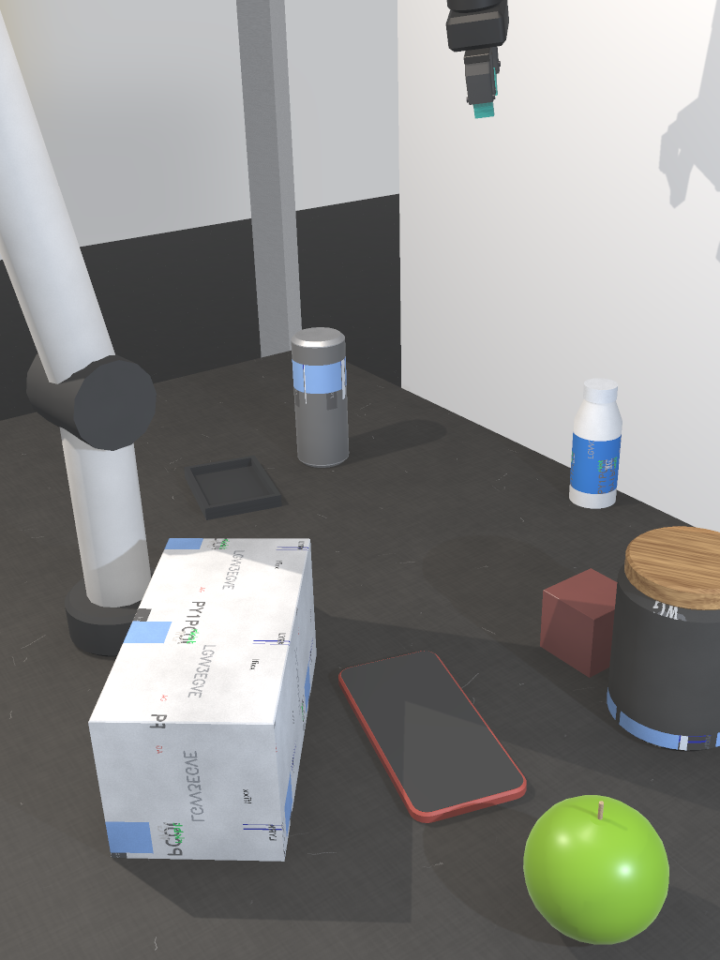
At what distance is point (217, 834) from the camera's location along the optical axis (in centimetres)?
60.8

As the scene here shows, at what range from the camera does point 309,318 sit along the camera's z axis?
13.449 ft

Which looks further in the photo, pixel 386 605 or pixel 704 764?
pixel 386 605

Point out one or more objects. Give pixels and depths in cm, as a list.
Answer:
- cube (579, 621): 75.4 cm
- box (209, 703): 58.8 cm

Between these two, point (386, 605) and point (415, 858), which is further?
point (386, 605)

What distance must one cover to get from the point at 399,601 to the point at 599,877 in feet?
1.180

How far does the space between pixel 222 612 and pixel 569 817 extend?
245 mm

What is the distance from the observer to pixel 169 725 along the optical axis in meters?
0.575

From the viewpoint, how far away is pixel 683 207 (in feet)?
3.500

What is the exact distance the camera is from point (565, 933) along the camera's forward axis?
0.543 meters

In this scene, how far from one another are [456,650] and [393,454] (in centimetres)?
35.5

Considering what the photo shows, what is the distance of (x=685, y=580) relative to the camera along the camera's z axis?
2.119 feet

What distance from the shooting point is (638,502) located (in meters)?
1.003

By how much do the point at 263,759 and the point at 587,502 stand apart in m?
0.505

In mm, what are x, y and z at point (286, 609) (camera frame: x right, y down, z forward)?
(-46, 81, 671)

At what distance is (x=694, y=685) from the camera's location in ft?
2.167

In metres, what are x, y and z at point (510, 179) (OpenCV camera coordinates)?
(0.177, -0.353, 1.262)

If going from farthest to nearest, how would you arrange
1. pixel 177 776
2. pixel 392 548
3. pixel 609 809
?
1. pixel 392 548
2. pixel 177 776
3. pixel 609 809
